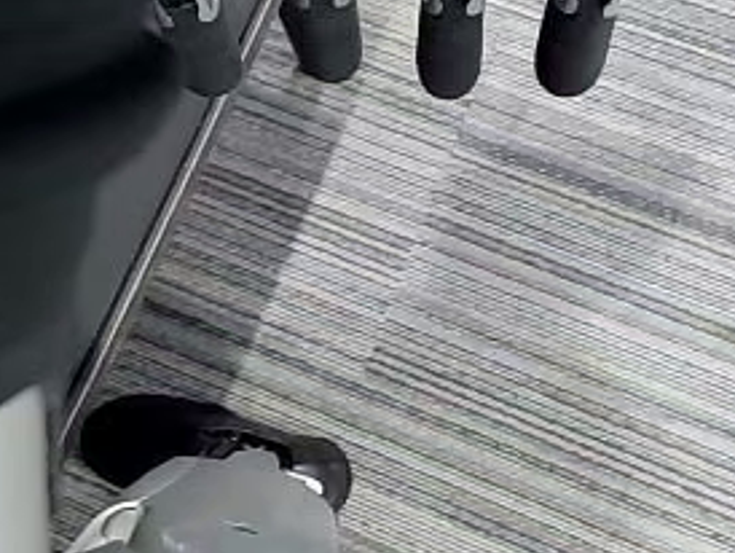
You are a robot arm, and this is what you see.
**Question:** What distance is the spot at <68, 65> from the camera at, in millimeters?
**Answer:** Depth: 62 millimeters.

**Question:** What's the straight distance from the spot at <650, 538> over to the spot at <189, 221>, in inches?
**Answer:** Looks like 15 inches.

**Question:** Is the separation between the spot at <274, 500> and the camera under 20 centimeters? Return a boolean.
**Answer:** False

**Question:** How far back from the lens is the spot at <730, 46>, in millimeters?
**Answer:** That's 641 millimeters.

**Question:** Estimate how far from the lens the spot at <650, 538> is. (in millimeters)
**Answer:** Looks like 579 millimeters.

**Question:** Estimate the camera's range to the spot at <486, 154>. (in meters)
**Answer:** Roughly 0.64 meters.

